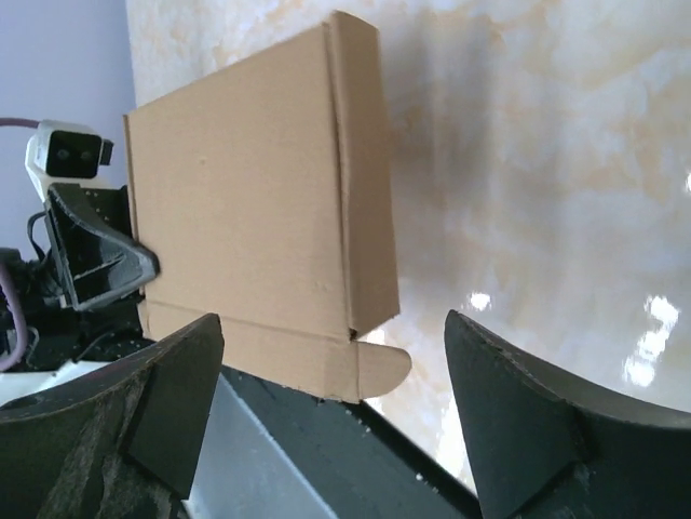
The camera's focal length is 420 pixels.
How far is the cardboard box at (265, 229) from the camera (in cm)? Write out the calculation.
True size ≈ 15.7 cm
Opposite edges: (249, 58), (280, 382)
Size in the image = sqrt((280 - 249)^2 + (382 - 58)^2) = 325 px
Distance from the camera = focal length * true size / size in the image = 420 * 15.7 / 325 = 20.3 cm
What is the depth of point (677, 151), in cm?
14.9
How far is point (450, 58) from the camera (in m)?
0.213
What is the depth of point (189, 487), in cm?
11.5
